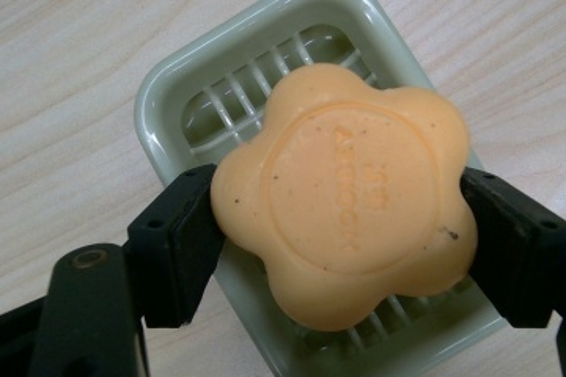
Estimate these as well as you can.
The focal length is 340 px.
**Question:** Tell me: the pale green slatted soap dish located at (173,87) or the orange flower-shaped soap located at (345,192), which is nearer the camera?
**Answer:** the orange flower-shaped soap

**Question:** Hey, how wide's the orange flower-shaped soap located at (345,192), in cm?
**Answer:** 6.1cm

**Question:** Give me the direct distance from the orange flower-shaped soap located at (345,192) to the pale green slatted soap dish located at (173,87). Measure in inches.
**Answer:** 2.8in

